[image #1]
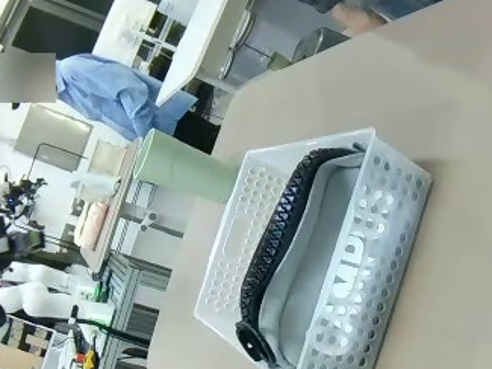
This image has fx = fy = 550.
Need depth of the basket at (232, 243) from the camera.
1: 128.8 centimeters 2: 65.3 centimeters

2

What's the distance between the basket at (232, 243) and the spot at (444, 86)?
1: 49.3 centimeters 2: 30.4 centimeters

2

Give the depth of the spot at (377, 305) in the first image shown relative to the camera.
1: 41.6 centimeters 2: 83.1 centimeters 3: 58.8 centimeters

1

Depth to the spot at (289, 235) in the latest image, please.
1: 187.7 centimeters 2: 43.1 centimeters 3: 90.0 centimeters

2

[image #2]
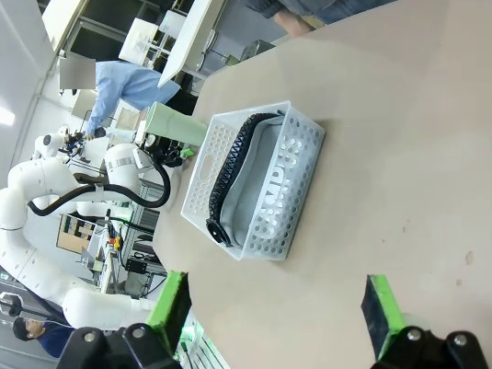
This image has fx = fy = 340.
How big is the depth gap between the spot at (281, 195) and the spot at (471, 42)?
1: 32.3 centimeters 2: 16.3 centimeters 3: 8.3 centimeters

2

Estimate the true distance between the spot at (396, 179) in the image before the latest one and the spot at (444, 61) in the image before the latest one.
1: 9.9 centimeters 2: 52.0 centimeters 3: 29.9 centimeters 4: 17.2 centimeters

4

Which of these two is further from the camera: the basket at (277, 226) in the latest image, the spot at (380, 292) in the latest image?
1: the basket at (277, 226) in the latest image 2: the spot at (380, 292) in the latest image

1

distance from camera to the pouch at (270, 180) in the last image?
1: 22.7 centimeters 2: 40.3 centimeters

2

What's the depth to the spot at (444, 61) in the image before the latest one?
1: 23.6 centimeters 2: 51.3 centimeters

2

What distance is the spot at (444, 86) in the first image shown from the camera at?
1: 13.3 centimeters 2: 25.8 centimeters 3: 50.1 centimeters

3

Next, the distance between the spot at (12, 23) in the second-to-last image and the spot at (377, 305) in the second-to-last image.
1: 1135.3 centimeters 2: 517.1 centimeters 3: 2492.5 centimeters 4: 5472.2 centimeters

2

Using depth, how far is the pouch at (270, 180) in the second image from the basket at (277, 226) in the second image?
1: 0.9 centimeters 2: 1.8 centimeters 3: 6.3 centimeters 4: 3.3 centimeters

3

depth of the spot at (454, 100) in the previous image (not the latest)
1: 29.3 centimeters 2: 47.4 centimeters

2

